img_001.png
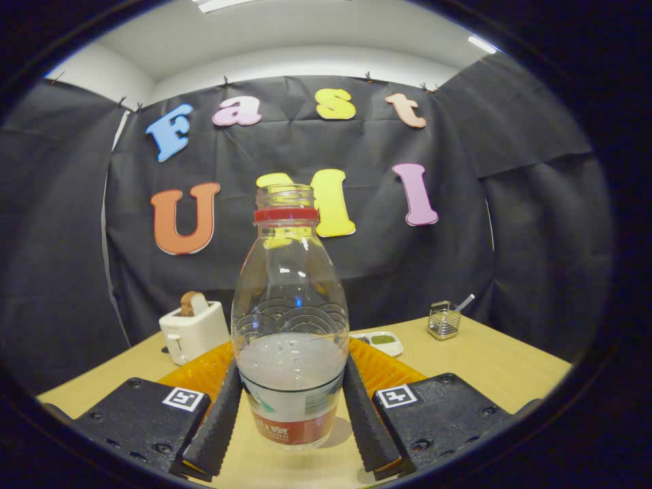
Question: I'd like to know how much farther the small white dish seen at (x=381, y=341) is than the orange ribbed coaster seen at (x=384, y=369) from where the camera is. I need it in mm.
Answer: Roughly 454 mm farther from the camera.

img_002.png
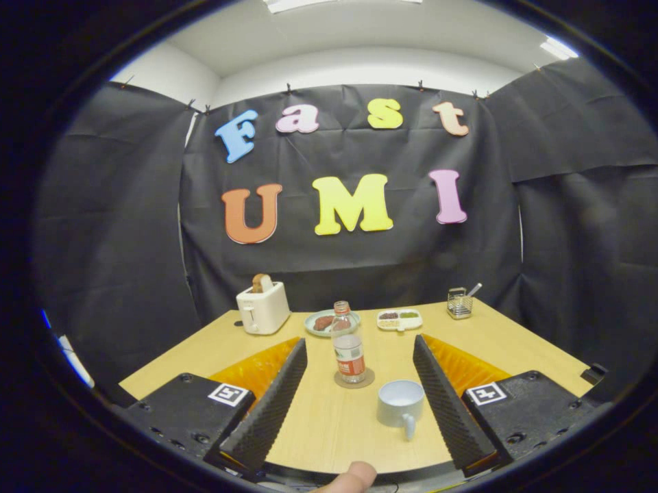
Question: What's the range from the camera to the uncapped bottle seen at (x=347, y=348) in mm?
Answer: The depth is 399 mm.

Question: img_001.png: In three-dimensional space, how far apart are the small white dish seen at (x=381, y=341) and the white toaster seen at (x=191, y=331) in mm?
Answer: It's about 502 mm.

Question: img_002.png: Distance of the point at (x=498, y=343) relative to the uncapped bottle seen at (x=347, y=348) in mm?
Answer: They're about 447 mm apart.

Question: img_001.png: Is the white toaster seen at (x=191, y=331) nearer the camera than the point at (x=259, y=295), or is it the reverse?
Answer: The point at (x=259, y=295), it seems.

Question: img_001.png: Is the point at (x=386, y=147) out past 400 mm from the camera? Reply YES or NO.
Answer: YES

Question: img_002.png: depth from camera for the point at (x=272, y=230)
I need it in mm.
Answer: About 1020 mm from the camera.

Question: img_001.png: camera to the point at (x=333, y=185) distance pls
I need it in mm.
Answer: Approximately 817 mm.

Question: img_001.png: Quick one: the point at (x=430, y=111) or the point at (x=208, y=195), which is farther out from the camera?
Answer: The point at (x=430, y=111) lies farther out.

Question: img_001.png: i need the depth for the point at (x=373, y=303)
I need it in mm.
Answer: Approximately 789 mm.

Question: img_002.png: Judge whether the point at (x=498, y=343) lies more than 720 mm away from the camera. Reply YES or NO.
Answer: NO

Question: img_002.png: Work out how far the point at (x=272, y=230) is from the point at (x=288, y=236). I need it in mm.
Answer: Roughly 85 mm in a straight line.

